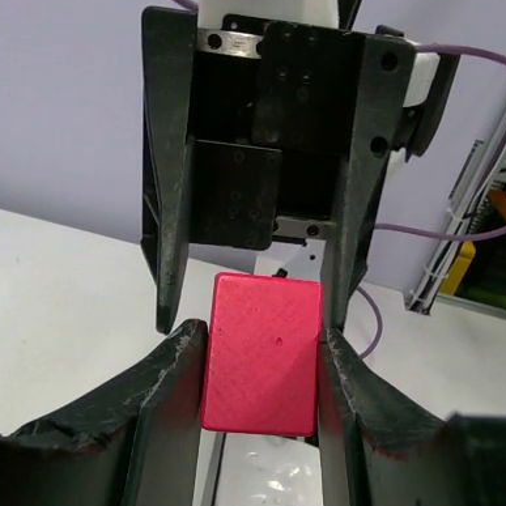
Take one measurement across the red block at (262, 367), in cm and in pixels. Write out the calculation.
Physical size ≈ 4.2 cm
Endpoints: (256, 434), (272, 275)
Size in pixels = √((272 - 256)² + (434 - 275)²) = 160 px
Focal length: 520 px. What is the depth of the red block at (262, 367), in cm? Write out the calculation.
Distance = focal length · physical size / size in pixels = 520 · 4.2 / 160 = 13.7 cm
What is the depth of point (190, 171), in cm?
19.8
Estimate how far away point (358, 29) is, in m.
0.706
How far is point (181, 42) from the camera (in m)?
0.189
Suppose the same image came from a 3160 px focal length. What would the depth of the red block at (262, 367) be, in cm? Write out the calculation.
Distance = focal length · physical size / size in pixels = 3160 · 4.2 / 160 = 83.0 cm
